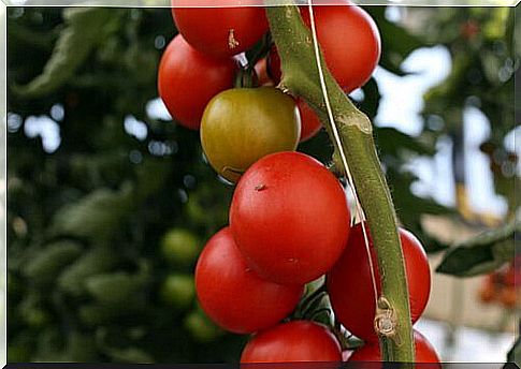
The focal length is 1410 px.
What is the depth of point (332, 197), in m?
0.77
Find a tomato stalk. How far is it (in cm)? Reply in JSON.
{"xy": [360, 171], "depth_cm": 72.9}
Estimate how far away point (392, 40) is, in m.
1.17
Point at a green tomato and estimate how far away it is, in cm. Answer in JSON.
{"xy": [247, 128], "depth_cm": 80.5}
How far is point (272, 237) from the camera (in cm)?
76.3
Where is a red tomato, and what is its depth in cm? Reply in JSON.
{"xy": [289, 218], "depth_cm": 76.1}
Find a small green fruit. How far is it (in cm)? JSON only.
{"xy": [179, 247], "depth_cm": 137.7}
